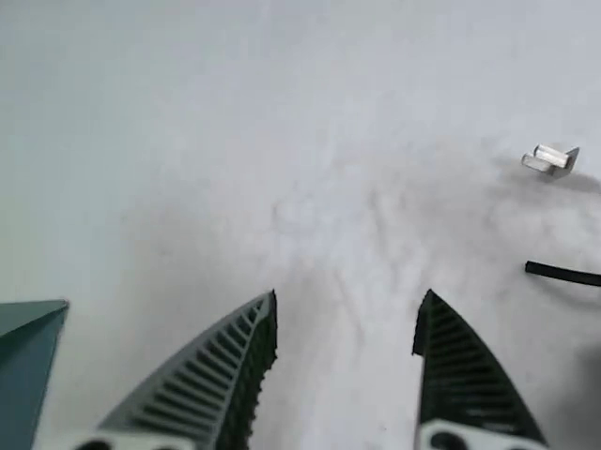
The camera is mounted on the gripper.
(1) Distance from the spot at (166, 263) to the table @ (235, 141)? Roughly is fine. Tell me briefly.
Solution: They're about 7cm apart.
(2) Tell me the distance from the viewpoint to the table @ (235, 141). Roughly is fine. Tell me briefly.
Solution: Around 23cm.
(3) How far back from the lens is the spot at (166, 224)? Roughly is fine. Tell me briefly.
Solution: I'd say 21cm.
(4) Checking: how far is the spot at (587, 60) from my camera right now? Roughly is fine. Tell me briefly.
Solution: Roughly 21cm.
(5) Which of the spot at (432, 369) and the spot at (166, 263) is the camera farther from? Tell me briefly.
Solution: The spot at (166, 263) is further away.
(6) Does the spot at (392, 342) lie beyond 32cm of the camera?
Solution: No
(7) Is the spot at (393, 130) at less than 8.5cm from the camera?
Solution: No
